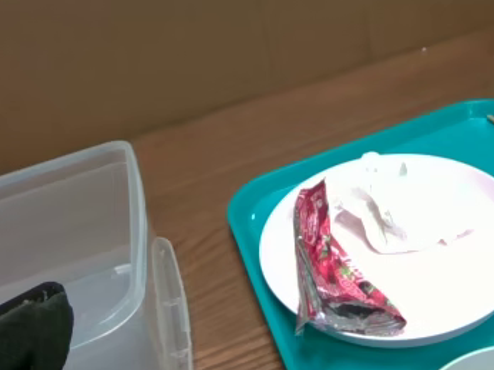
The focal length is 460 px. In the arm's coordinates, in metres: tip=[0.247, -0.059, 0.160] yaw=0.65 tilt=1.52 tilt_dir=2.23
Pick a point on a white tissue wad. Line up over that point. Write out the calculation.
White tissue wad: at (383, 218)
Where the gripper would land: below the image
Error right in the image ~ 0.038 m
Error up in the image ~ 0.187 m
Image right, in the arm's axes = (cos(yaw), sin(yaw)) = (cos(0.65), sin(0.65)) = (0.796, 0.605)
Image up, in the arm's axes = (-sin(yaw), cos(yaw)) = (-0.605, 0.796)
Move = error right * image right + error up * image up = 0.038 * (0.796, 0.605) + 0.187 * (-0.605, 0.796) = (-0.083, 0.172) m
Goal = tip + move = (0.247, -0.059) + (-0.083, 0.172) = (0.164, 0.113) m
Distance to move = sqrt((-0.083)**2 + 0.172**2) = 0.191 m
Already lined up (within 0.02 m)? 0.191 >= 0.02, so no
